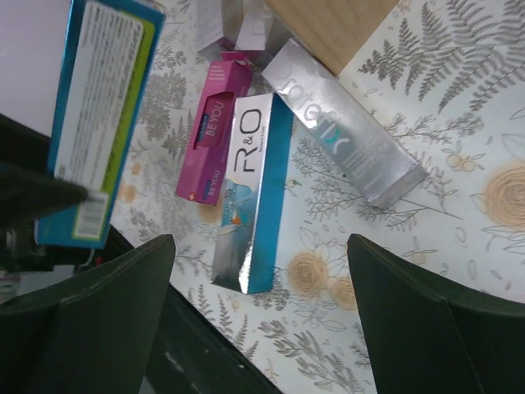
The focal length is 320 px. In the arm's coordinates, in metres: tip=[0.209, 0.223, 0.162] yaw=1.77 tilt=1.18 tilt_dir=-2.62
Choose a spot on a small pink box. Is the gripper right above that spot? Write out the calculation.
Small pink box: pixel (228, 80)
Where the gripper would land: (370, 251)
Error right in the image ~ -0.127 m
Error up in the image ~ 0.183 m
Image right, in the arm's axes = (cos(yaw), sin(yaw)) = (cos(1.77), sin(1.77)) = (-0.198, 0.980)
Image up, in the arm's axes = (-sin(yaw), cos(yaw)) = (-0.980, -0.198)
Move = error right * image right + error up * image up = -0.127 * (-0.198, 0.980) + 0.183 * (-0.980, -0.198) = (-0.154, -0.161) m
Target = tip + move = (0.209, 0.223) + (-0.154, -0.161) = (0.055, 0.062) m
Distance to move = sqrt((-0.154)**2 + (-0.161)**2) = 0.223 m
Lined up (within 0.02 m)? 0.223 >= 0.02, so no
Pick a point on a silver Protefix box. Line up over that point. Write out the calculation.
Silver Protefix box: pixel (219, 16)
Where the gripper would land: (370, 251)
Error right in the image ~ -0.136 m
Error up in the image ~ 0.260 m
Image right, in the arm's axes = (cos(yaw), sin(yaw)) = (cos(1.77), sin(1.77)) = (-0.198, 0.980)
Image up, in the arm's axes = (-sin(yaw), cos(yaw)) = (-0.980, -0.198)
Move = error right * image right + error up * image up = -0.136 * (-0.198, 0.980) + 0.260 * (-0.980, -0.198) = (-0.228, -0.185) m
Target = tip + move = (0.209, 0.223) + (-0.228, -0.185) = (-0.019, 0.038) m
Distance to move = sqrt((-0.228)**2 + (-0.185)**2) = 0.294 m
Lined up before moving (within 0.02 m)? 0.294 >= 0.02, so no
